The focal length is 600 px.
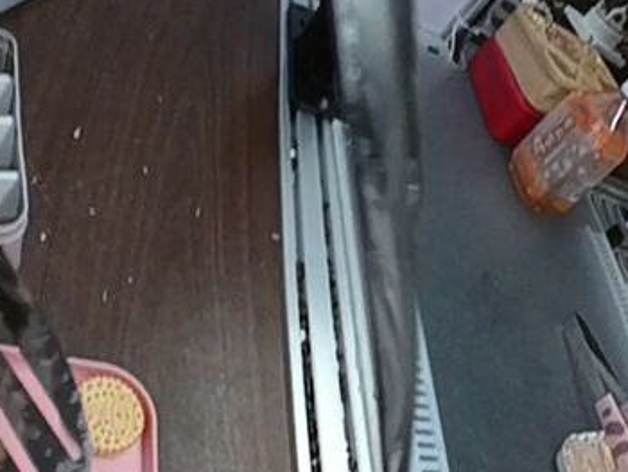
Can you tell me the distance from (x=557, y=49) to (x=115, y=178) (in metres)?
0.617

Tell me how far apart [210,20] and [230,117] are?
150mm

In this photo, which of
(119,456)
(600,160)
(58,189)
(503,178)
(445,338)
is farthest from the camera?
(503,178)

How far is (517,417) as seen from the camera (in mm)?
502

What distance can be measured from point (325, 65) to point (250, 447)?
40.7cm

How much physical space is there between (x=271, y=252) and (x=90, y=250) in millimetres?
147

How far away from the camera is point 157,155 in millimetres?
487

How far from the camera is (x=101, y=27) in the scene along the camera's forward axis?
0.541 meters

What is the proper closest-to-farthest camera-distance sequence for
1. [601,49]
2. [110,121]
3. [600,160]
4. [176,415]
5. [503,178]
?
[176,415]
[110,121]
[600,160]
[503,178]
[601,49]

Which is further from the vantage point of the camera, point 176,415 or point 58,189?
point 58,189

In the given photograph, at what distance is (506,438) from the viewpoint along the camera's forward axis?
48.0 centimetres

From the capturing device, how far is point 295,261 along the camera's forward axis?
49.5 centimetres

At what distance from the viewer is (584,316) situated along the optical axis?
642 mm

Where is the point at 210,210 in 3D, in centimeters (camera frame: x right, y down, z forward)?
(-8.3, -2.0, 48.1)

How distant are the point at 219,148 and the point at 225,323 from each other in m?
0.172

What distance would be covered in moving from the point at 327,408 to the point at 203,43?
387 millimetres

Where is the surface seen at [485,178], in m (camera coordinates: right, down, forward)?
(0.207, -0.069, 0.708)

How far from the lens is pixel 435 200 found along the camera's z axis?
0.632 m

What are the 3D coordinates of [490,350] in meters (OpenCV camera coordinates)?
(0.162, 0.108, 0.537)

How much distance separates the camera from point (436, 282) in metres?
0.556

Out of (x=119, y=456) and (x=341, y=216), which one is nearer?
(x=119, y=456)

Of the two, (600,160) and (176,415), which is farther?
(600,160)

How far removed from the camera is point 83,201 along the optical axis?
42.8 cm
